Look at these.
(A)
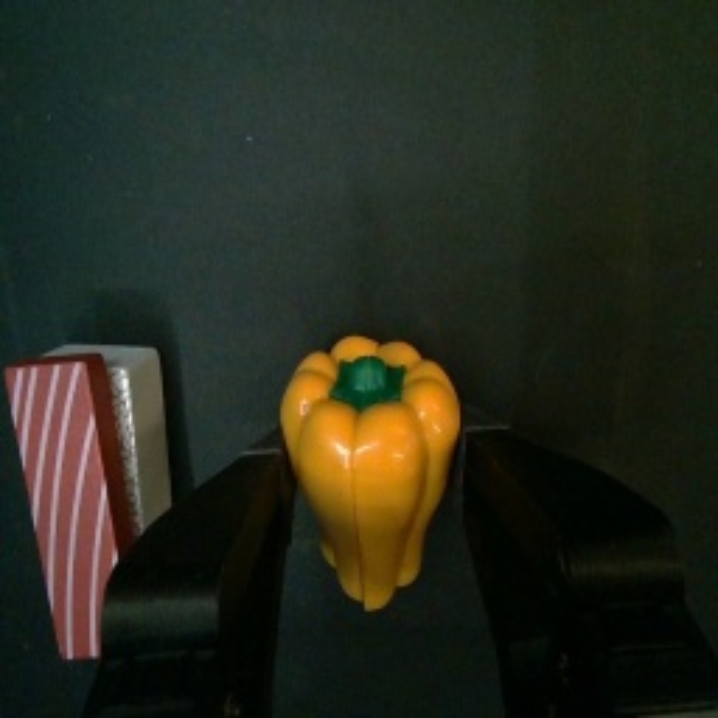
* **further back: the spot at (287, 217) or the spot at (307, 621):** spot at (307, 621)
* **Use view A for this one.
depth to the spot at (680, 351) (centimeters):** 12.6
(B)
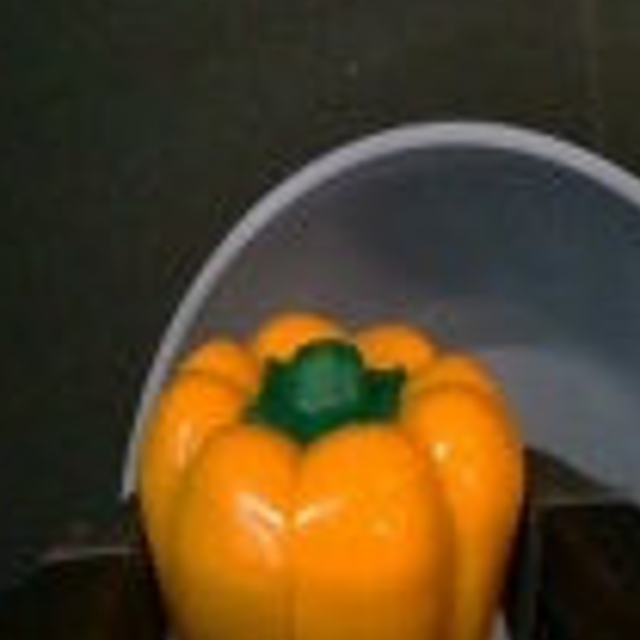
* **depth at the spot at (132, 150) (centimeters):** 21.4
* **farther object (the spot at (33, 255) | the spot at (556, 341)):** spot at (33, 255)
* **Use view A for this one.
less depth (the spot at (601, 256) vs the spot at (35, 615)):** spot at (601, 256)
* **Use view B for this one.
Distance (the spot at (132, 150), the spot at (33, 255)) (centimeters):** 3.0
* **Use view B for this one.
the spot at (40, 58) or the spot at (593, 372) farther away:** spot at (40, 58)
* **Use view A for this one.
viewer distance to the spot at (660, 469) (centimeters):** 13.3
